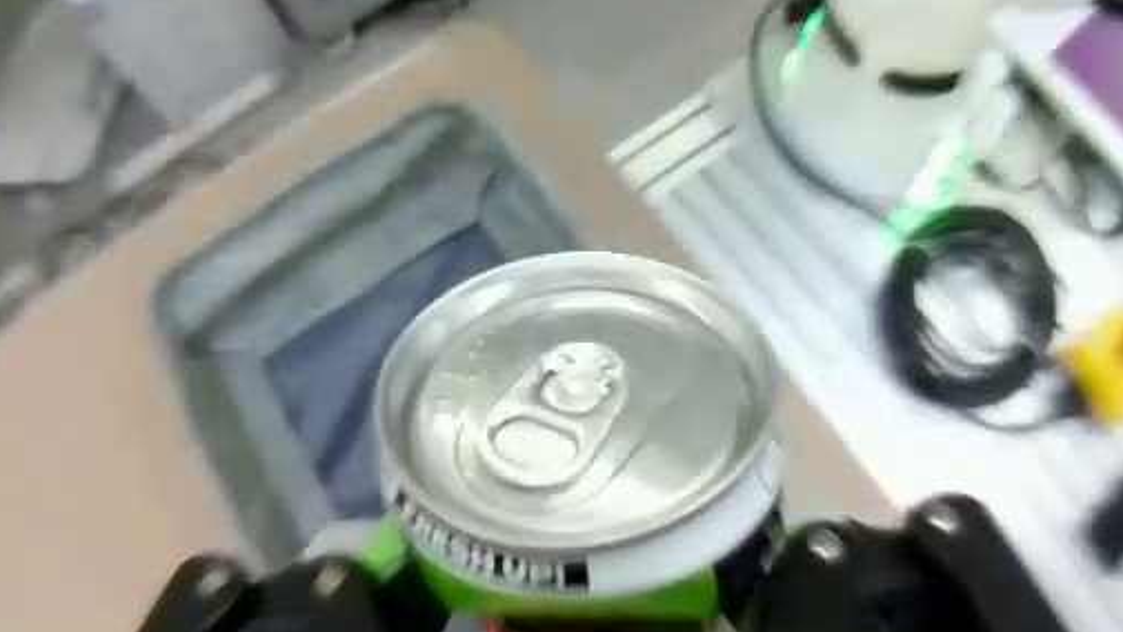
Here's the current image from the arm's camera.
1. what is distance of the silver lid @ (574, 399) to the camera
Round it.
11 centimeters, roughly.
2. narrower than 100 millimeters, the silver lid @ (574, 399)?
yes
